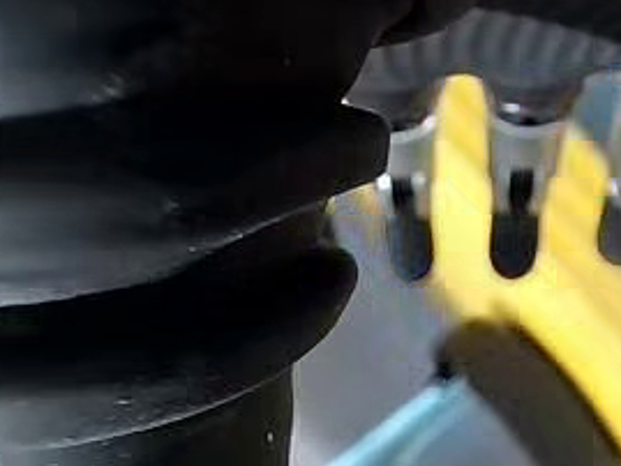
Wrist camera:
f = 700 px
1. Give me the direct distance from the surface at (566, 58) to the surface at (292, 344).
(A) 4.0 centimeters
(B) 6.0 centimeters
B
2. Can you tell me which is farther away, the surface at (292, 344) or the surface at (566, 58)?
(A) the surface at (566, 58)
(B) the surface at (292, 344)
A
3. how far away is the surface at (428, 65) from the camera in this shot
(A) 6.5 centimeters
(B) 4.0 centimeters
(C) 2.5 centimeters
(D) 10.5 centimeters
D
4. Out of the surface at (252, 381) and the surface at (442, 74), which one is the farther away?
(A) the surface at (442, 74)
(B) the surface at (252, 381)
A
